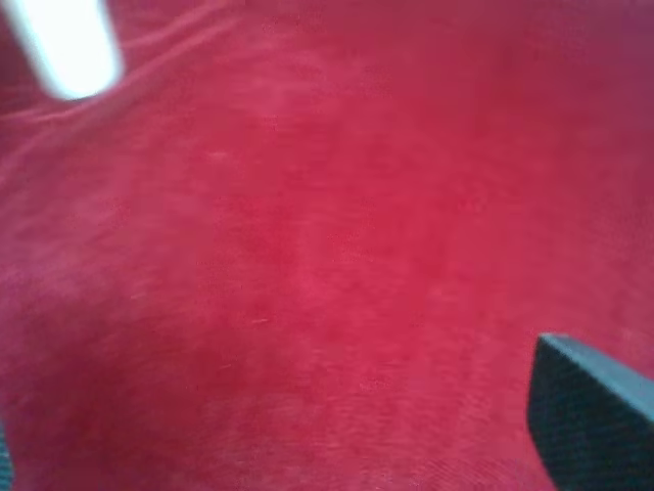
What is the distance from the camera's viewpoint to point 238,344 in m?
0.364

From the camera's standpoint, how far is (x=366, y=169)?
0.427m

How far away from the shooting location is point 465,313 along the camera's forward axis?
379mm

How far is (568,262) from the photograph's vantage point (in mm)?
398

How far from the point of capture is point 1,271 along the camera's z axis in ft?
1.254

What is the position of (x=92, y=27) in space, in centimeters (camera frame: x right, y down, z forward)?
(-15.9, -15.3, 42.0)

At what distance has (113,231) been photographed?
1.304 ft

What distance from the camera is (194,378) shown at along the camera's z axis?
1.158 ft

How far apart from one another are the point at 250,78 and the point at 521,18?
0.724 feet

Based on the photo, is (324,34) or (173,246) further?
(324,34)

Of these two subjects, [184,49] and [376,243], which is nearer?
[376,243]

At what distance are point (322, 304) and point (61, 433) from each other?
0.158m

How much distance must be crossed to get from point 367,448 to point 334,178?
0.178 meters

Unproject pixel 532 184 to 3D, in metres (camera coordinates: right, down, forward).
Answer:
(0.135, -0.050, 0.425)

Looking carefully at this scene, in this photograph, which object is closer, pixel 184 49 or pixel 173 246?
pixel 173 246

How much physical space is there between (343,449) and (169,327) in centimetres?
12.3

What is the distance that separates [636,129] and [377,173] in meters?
0.190

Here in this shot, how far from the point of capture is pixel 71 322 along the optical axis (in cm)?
36.7

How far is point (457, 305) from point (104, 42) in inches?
11.77

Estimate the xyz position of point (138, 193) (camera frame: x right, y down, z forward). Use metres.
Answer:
(-0.127, -0.042, 0.411)

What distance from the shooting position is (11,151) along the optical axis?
42.5cm
